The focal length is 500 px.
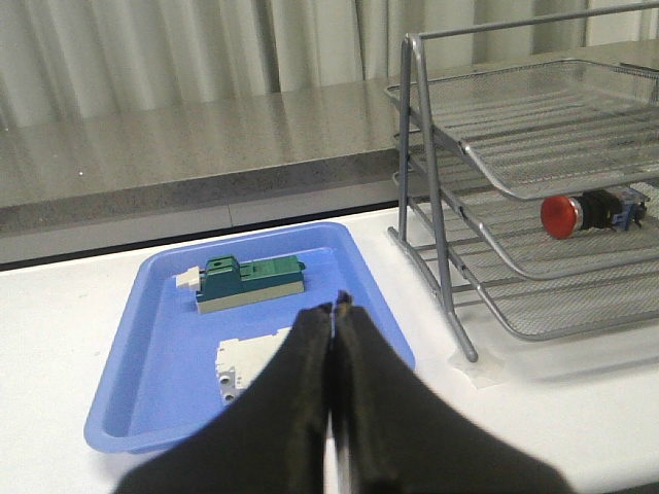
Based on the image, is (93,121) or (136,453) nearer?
(136,453)

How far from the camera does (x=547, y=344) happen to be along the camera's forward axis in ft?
1.49

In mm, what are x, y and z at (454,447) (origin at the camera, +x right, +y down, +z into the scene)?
(16, 28, 64)

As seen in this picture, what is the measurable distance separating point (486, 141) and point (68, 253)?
0.59m

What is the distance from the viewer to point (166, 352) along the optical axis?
50.2 centimetres

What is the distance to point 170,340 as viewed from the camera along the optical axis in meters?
0.52

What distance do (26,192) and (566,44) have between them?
49.58 inches

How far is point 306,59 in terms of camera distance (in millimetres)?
1255

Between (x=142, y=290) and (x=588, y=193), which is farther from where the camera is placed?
(x=142, y=290)

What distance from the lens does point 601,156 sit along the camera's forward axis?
16.94 inches

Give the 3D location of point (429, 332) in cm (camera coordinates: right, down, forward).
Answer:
(9.6, 10.5, 48.9)

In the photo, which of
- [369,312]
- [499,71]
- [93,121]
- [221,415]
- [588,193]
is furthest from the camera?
[93,121]

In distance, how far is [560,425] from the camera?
0.37m

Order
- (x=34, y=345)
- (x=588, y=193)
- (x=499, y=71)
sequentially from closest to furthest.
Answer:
(x=588, y=193), (x=34, y=345), (x=499, y=71)

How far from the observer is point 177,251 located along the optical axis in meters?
0.64

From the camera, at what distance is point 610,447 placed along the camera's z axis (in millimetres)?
351

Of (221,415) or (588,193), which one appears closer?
(221,415)

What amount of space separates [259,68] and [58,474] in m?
1.00

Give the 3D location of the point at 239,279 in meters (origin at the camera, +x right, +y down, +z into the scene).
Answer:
(-0.099, 0.061, 0.552)

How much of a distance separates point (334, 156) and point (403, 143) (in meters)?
0.19

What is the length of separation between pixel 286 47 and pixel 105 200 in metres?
0.68

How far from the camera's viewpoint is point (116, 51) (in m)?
1.18

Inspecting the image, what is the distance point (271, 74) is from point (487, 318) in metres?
0.94
